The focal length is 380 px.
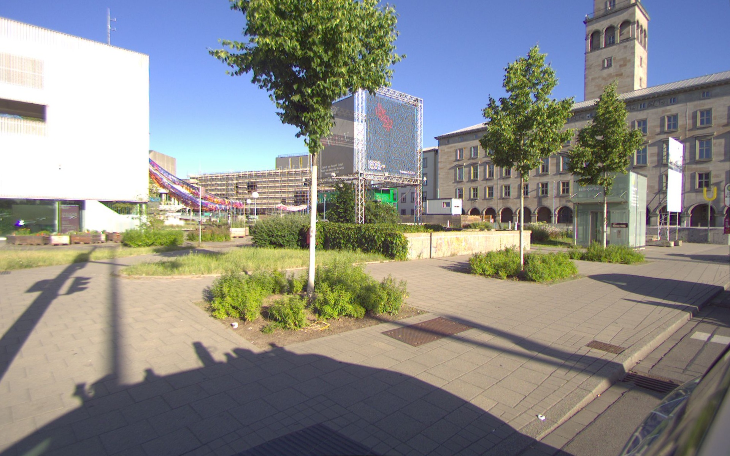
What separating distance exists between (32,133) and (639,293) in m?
32.8

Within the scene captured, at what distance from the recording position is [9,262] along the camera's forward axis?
35.3 ft

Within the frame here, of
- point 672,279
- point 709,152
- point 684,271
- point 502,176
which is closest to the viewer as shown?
point 672,279

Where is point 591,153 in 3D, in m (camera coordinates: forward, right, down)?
(14.83, 9.10, -2.65)

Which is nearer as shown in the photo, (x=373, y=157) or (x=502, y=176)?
(x=373, y=157)

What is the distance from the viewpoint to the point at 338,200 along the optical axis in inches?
874

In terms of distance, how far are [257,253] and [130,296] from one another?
6.46 metres

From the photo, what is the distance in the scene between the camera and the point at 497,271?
33.6ft

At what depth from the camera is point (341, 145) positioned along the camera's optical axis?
21899 millimetres

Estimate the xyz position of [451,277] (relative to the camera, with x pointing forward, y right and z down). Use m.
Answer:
(9.17, 2.21, 1.27)

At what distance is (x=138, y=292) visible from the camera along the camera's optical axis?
6.86 meters

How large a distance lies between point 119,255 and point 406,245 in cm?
1094

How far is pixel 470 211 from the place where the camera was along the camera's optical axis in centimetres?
7933

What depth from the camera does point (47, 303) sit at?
608cm

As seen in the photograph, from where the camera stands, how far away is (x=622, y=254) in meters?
14.4

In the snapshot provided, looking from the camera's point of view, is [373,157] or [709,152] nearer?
[373,157]

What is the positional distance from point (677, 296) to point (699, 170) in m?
60.1

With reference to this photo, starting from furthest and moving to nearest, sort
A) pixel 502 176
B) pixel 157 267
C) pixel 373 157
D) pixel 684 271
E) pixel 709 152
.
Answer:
pixel 502 176, pixel 709 152, pixel 373 157, pixel 684 271, pixel 157 267

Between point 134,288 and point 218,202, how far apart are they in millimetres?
28337

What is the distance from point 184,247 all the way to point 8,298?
1273 centimetres

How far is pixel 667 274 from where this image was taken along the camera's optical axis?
10.5m

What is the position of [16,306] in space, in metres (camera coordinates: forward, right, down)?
(5.93, -5.40, 1.24)

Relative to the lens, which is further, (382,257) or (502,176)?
(502,176)
